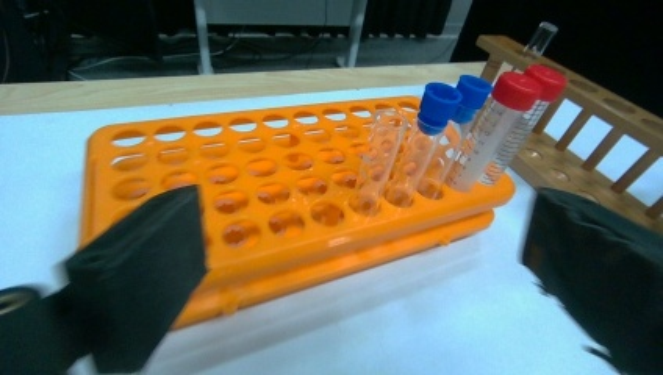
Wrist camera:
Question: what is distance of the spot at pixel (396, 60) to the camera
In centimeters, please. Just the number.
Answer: 213.8

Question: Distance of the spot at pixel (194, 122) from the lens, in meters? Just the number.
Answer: 0.219

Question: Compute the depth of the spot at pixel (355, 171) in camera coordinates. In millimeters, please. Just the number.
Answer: 207

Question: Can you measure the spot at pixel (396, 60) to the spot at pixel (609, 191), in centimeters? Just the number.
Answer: 202.7

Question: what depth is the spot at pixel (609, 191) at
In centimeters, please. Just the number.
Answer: 28.9

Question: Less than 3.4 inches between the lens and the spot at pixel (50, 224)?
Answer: No.

